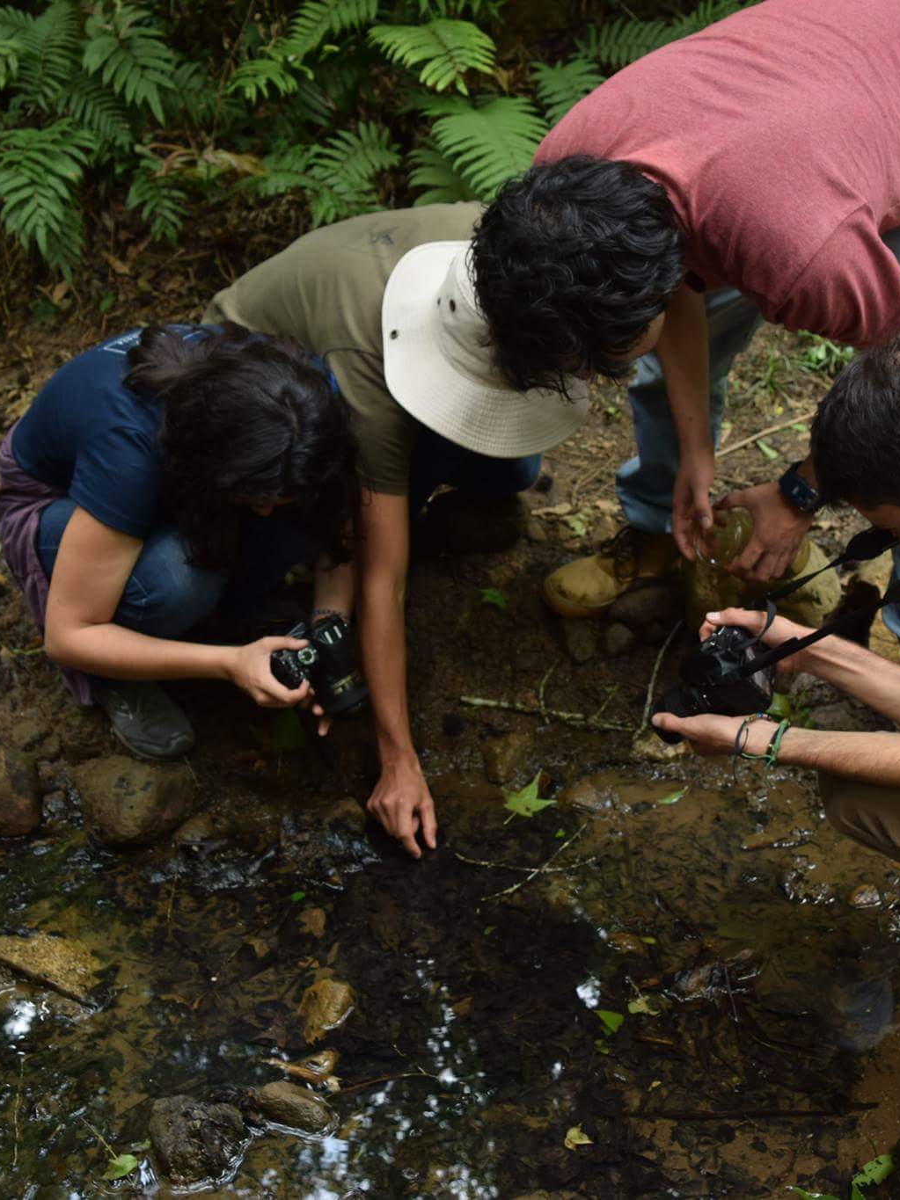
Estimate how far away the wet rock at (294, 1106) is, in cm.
260.4
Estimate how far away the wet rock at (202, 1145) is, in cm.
252.1
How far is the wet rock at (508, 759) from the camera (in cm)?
353.3
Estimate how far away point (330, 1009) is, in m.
2.842
